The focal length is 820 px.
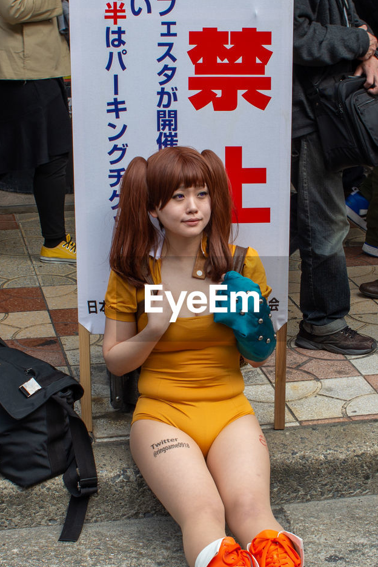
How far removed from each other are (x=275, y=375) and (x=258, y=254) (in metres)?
0.46

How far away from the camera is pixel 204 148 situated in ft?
9.39

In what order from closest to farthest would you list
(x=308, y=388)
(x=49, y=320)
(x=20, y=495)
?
(x=20, y=495) < (x=308, y=388) < (x=49, y=320)

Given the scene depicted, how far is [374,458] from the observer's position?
2.92m

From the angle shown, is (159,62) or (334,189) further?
(334,189)

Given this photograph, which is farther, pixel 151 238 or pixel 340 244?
pixel 340 244

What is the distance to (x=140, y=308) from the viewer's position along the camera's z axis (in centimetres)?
273

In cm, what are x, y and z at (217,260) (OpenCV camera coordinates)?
(9, -7, 268)

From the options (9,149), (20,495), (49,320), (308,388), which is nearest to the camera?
(20,495)

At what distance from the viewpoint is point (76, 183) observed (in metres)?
2.80

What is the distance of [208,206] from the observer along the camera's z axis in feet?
8.53

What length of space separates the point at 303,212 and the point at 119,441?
1.33 metres

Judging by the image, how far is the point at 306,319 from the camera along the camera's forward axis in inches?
149

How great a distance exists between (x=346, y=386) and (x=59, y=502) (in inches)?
51.1

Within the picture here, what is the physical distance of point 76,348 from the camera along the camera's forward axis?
3684mm

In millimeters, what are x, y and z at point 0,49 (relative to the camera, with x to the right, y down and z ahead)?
(-1042, -1296, 4581)

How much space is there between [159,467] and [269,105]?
129 centimetres

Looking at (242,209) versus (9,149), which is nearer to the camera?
(242,209)

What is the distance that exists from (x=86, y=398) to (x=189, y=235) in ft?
2.53

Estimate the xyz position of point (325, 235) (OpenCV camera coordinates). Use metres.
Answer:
(0.60, -0.21, 3.63)

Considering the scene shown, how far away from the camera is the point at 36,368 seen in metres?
2.84

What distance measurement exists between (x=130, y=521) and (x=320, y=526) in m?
0.65

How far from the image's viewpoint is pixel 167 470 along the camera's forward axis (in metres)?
2.47
